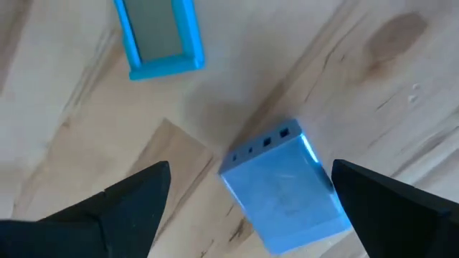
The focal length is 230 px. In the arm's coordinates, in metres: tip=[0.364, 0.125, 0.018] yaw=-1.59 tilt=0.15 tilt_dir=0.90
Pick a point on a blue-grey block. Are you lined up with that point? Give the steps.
Blue-grey block: at (282, 186)
Where the gripper would land: (256, 168)
Gap right in the image: about 0.012 m
Gap up in the image: about -0.009 m
Image right, in the arm's axes = (cos(yaw), sin(yaw)) = (cos(-1.59), sin(-1.59)) = (-0.019, -1.000)
Image up, in the arm's axes = (-sin(yaw), cos(yaw)) = (1.000, -0.019)
Move = gap right * image right + gap up * image up = 0.012 * (-0.019, -1.000) + (-0.009) * (1.000, -0.019) = (-0.009, -0.012) m
Goal = tip + move = (0.364, 0.125) + (-0.009, -0.012) = (0.355, 0.113) m
Length of the move = sqrt((-0.009)^2 + (-0.012)^2) = 0.015 m
Lined up (within 0.02 m)? 0.015 < 0.02, so yes
